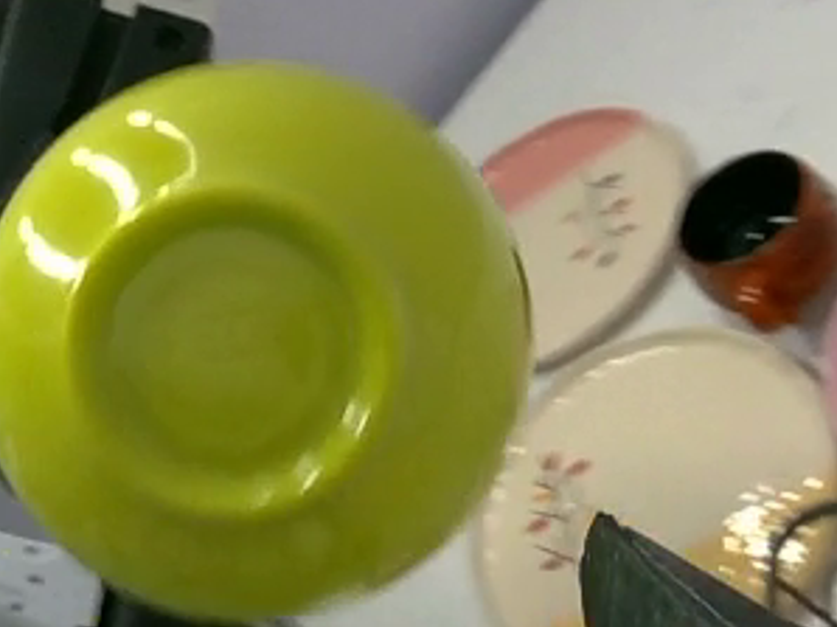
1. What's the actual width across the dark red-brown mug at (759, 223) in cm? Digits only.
8.7
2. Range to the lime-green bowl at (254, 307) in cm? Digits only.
16.9
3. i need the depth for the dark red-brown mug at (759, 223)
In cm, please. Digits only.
59.5
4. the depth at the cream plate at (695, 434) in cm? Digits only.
58.1
